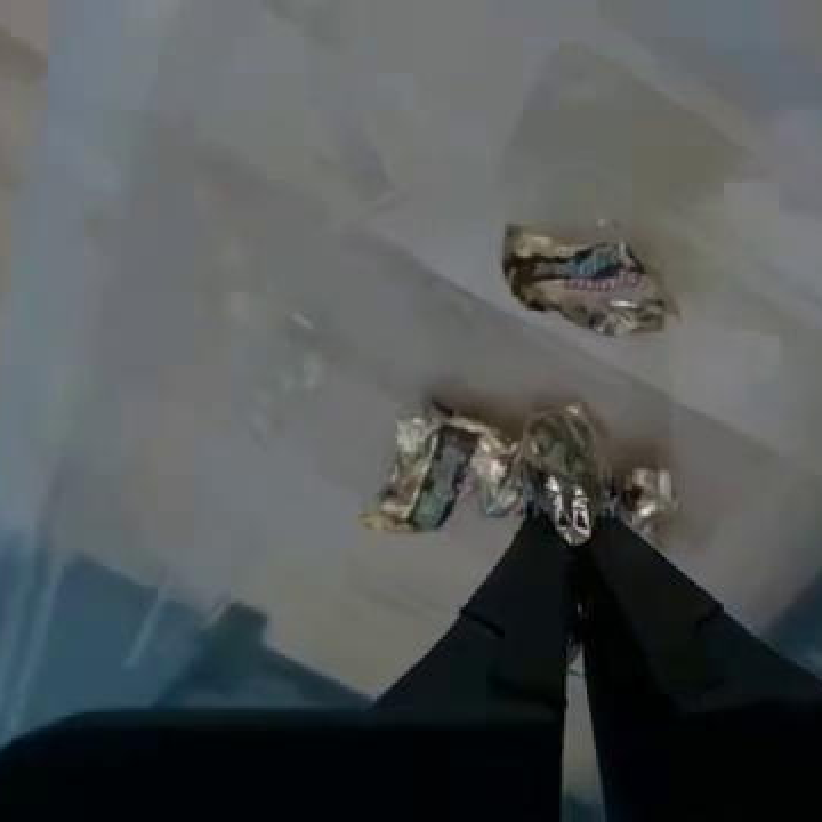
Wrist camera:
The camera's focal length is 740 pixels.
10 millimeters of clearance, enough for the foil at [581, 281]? no
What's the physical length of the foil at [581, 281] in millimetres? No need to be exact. 45
